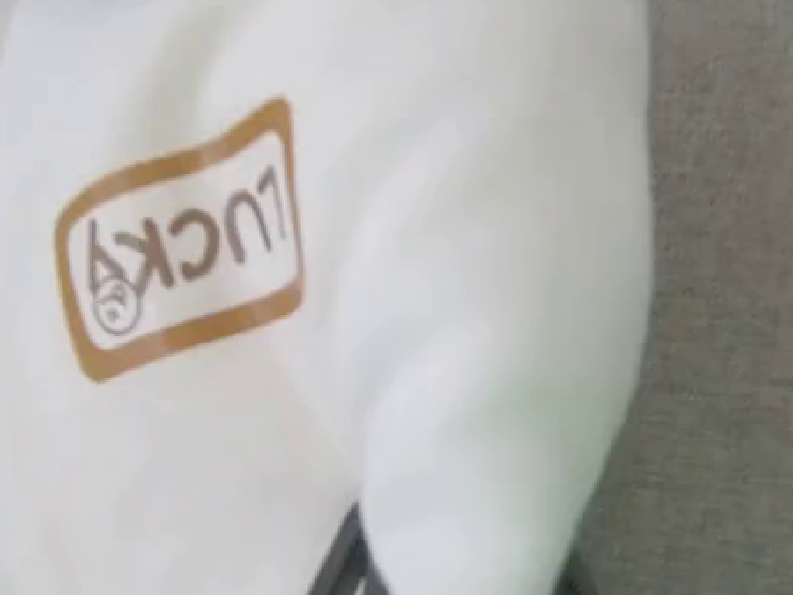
Q1. open gripper how much for the small tan label (cm)?
A1. 2.2

Q2. What distance is the small tan label from the camera at (cm)?
A2. 9.7

